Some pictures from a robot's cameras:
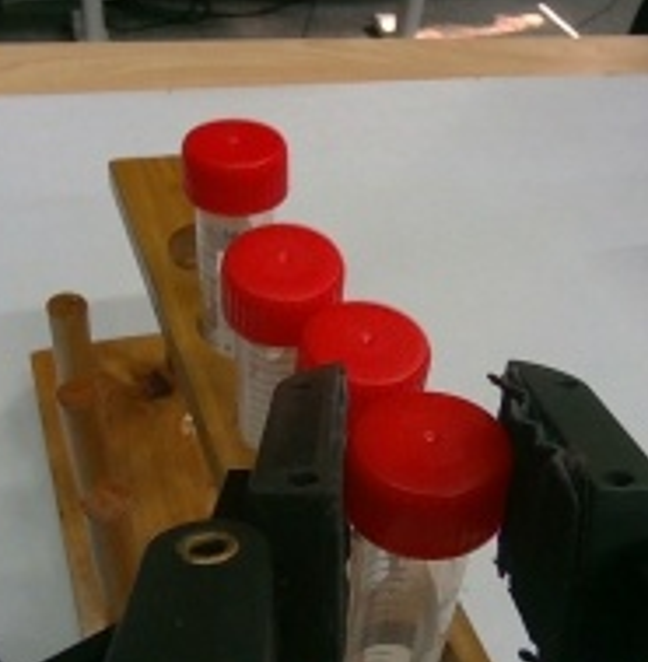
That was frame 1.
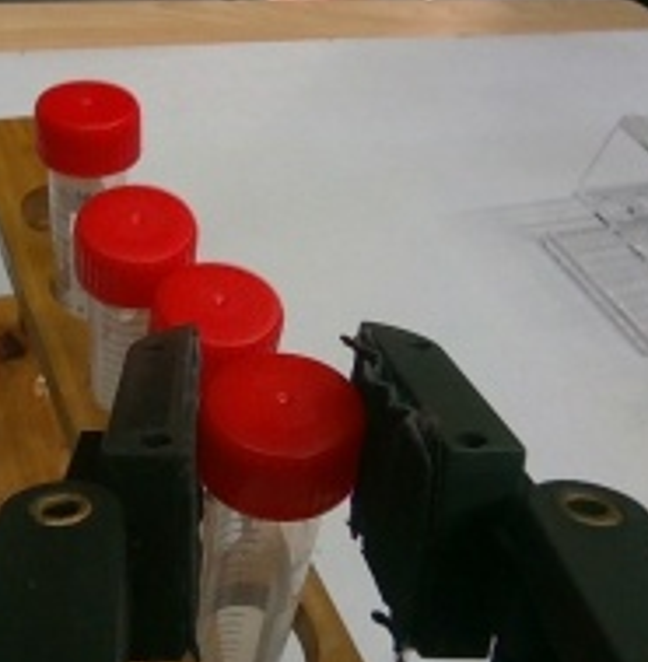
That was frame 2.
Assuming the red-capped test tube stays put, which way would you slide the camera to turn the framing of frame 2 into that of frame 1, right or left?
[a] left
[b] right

[a] left

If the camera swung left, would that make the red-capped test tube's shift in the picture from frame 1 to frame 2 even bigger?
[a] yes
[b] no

[b] no

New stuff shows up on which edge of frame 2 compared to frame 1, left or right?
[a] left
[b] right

[b] right

